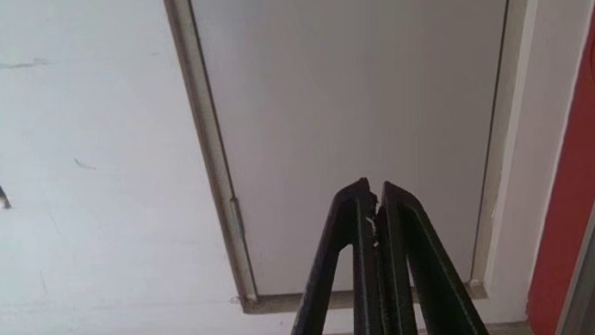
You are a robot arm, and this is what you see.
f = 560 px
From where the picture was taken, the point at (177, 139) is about 1.064 meters away.
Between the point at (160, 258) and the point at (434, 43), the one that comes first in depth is the point at (434, 43).
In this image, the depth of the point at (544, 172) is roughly 1.058 meters.
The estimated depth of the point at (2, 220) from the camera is 1.204 meters.
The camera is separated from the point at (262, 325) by 1.365 meters.
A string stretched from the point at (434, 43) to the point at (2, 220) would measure 0.941 meters.
